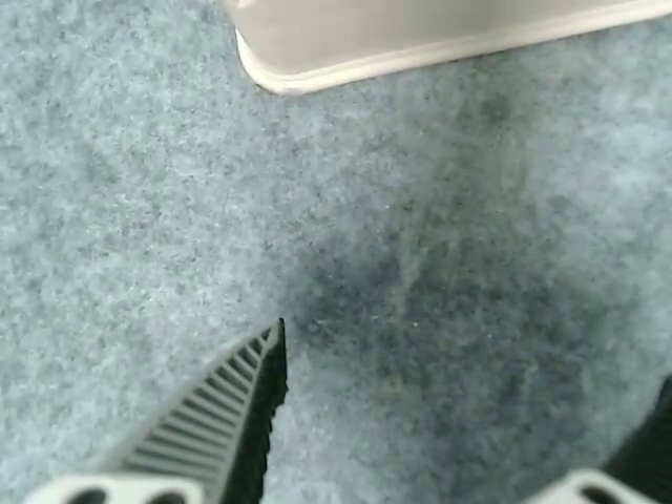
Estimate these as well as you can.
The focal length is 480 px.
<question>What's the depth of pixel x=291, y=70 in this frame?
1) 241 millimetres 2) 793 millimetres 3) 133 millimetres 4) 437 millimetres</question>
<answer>3</answer>
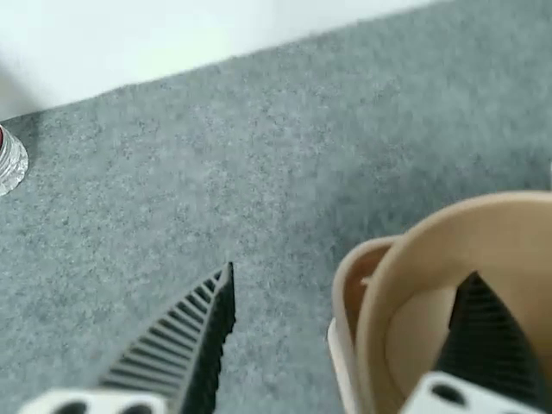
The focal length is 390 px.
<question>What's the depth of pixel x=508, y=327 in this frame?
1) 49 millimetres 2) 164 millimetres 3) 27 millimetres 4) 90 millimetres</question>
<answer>4</answer>
